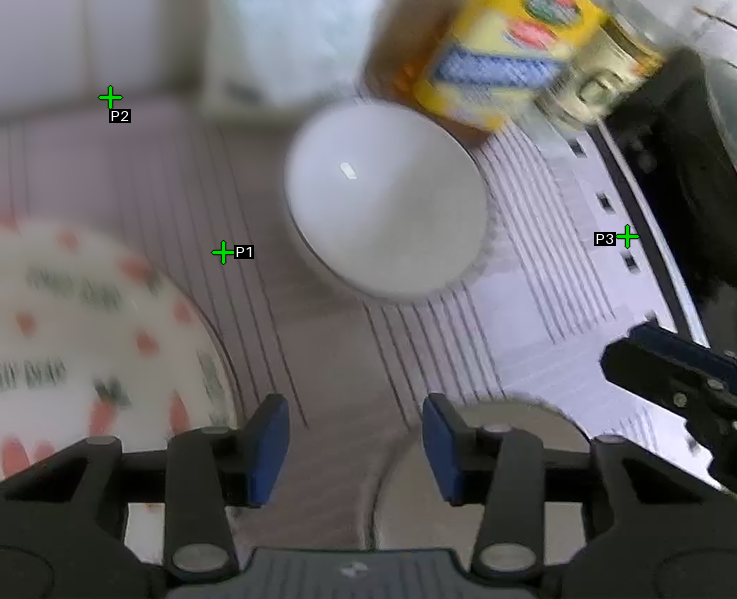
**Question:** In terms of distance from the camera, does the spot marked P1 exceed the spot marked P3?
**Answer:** no

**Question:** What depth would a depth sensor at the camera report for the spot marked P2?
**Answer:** 0.305 m

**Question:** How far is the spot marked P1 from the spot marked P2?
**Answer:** 0.140 m

